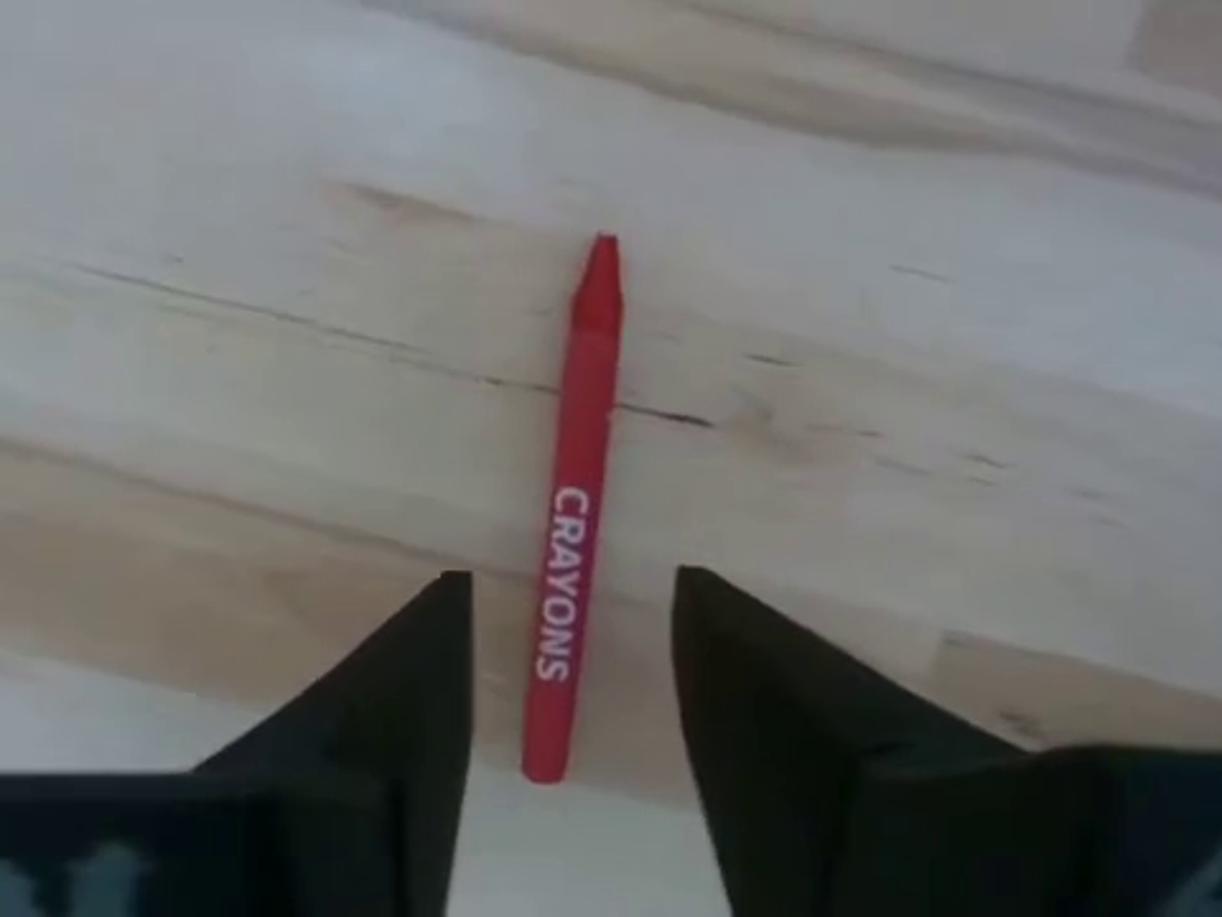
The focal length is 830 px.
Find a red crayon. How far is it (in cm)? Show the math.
Pixel: (568, 513)
Edge pixels: (543, 784), (605, 234)
Apparent size = sqrt((605 - 543)**2 + (784 - 234)**2) = 553 px
Real size ~ 9.0 cm
Distance = focal length * real size / apparent size = 830 * 9.0 / 553 = 13.5 cm
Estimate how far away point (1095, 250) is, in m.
0.126
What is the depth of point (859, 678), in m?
0.073
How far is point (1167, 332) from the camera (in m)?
0.128
